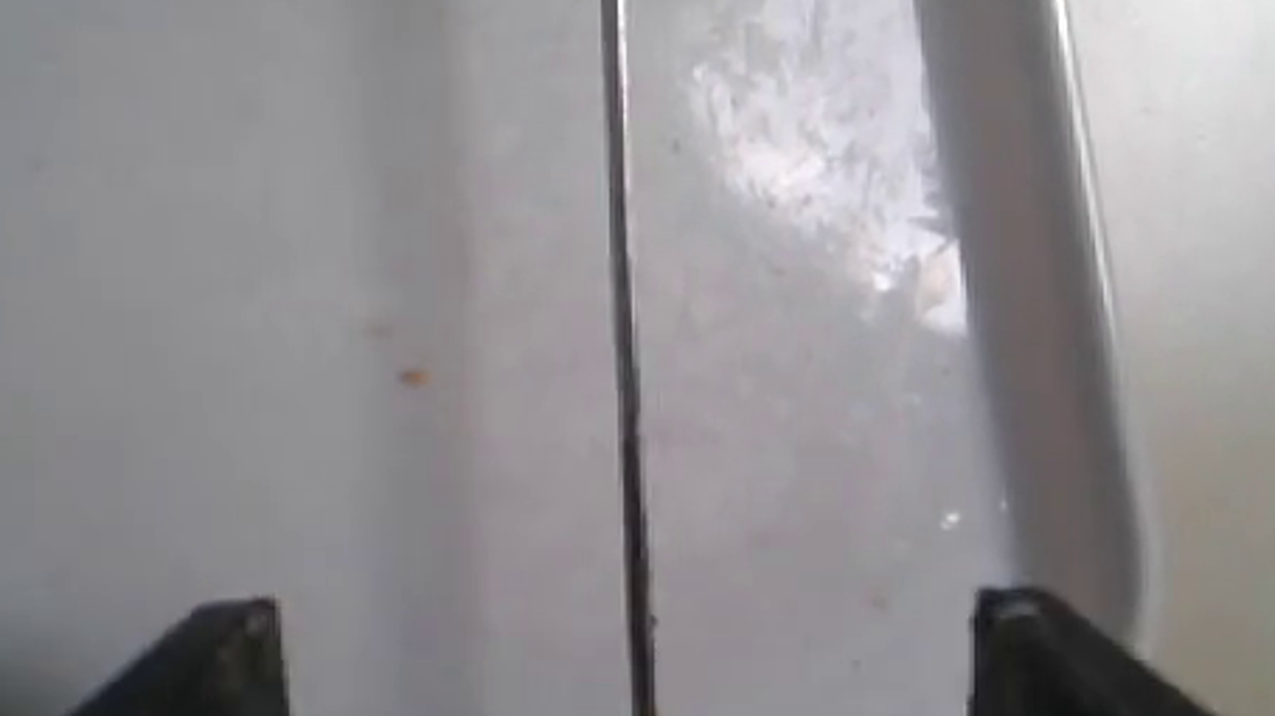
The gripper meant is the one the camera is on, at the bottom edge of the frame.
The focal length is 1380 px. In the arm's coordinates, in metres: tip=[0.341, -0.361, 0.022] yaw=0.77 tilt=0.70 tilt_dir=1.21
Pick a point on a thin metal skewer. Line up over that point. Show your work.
Thin metal skewer: at (638, 602)
Where the gripper would land: (448, 613)
Offset right in the image ≈ 0.022 m
Offset up in the image ≈ -0.002 m
Image right, in the arm's axes = (cos(yaw), sin(yaw)) = (cos(0.77), sin(0.77)) = (0.718, 0.696)
Image up, in the arm's axes = (-sin(yaw), cos(yaw)) = (-0.696, 0.718)
Move = offset right × image right + offset up × image up = 0.022 × (0.718, 0.696) + (-0.002) × (-0.696, 0.718) = (0.017, 0.014) m
Target = tip + move = (0.341, -0.361) + (0.017, 0.014) = (0.358, -0.347) m
Length of the move = √(0.017² + 0.014²) = 0.022 m
Lined up to begin with (within 0.02 m)? 0.022 ≥ 0.02, so no
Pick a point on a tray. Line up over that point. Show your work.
Tray: at (164, 195)
Where the gripper would land: (448, 613)
Offset right in the image ≈ -0.028 m
Offset up in the image ≈ 0.043 m
Image right, in the arm's axes = (cos(yaw), sin(yaw)) = (cos(0.77), sin(0.77)) = (0.718, 0.696)
Image up, in the arm's axes = (-sin(yaw), cos(yaw)) = (-0.696, 0.718)
Move = offset right × image right + offset up × image up = -0.028 × (0.718, 0.696) + 0.043 × (-0.696, 0.718) = (-0.050, 0.011) m
Target = tip + move = (0.341, -0.361) + (-0.050, 0.011) = (0.291, -0.350) m
Length of the move = √((-0.050)² + 0.011²) = 0.051 m
Lined up to begin with (within 0.02 m)? 0.051 ≥ 0.02, so no
